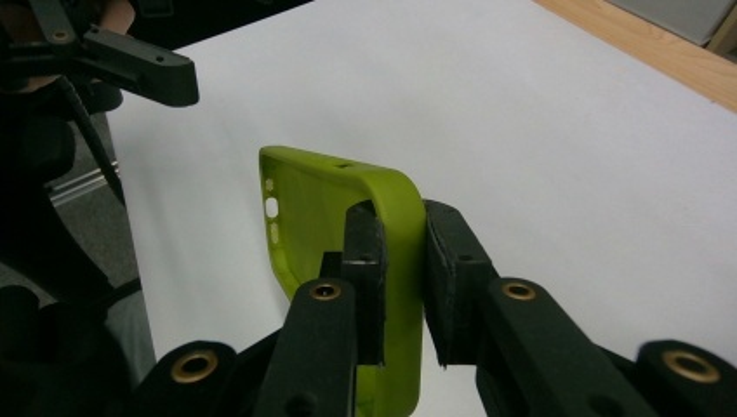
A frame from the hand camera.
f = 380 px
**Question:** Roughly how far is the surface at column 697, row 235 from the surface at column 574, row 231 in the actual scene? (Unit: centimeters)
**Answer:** 8.3 centimeters

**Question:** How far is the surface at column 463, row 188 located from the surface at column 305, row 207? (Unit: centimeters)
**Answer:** 17.5 centimeters

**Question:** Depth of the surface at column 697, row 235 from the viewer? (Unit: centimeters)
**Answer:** 26.6 centimeters

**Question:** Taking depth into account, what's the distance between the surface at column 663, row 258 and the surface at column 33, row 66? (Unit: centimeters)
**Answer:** 36.3 centimeters

